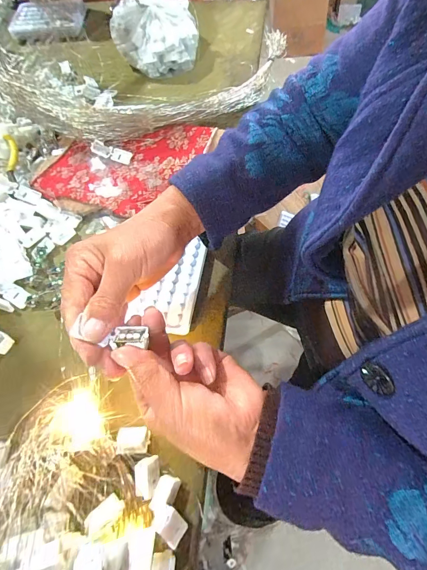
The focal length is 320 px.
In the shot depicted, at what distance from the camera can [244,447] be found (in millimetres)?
237

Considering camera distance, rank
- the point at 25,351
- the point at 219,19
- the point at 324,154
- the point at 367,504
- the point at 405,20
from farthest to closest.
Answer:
1. the point at 219,19
2. the point at 25,351
3. the point at 324,154
4. the point at 367,504
5. the point at 405,20

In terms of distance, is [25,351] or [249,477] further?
[25,351]

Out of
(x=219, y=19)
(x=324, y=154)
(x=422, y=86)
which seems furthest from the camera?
(x=219, y=19)

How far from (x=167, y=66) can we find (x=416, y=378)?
1.841 feet

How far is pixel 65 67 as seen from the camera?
0.523m

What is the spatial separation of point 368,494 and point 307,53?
1.961 meters

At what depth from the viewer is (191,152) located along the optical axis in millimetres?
421

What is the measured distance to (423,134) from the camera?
146mm

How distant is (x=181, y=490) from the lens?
30.5cm

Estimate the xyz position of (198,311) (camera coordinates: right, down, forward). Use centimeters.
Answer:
(-1.4, 2.2, 35.7)

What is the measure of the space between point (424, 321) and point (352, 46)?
8.73 inches

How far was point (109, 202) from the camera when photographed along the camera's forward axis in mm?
405

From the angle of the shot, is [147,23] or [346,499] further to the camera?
[147,23]

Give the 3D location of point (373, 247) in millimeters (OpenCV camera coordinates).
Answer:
(142, -35, 263)

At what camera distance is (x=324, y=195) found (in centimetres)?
25.9

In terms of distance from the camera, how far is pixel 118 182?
0.419m

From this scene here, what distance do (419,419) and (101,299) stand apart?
0.737 ft

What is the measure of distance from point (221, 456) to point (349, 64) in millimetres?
317

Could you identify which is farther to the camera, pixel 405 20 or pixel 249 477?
pixel 249 477

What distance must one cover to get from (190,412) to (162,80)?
0.524m

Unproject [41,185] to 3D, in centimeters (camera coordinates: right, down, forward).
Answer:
(-22.7, -13.9, 43.2)

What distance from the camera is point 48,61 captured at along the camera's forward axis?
515 mm
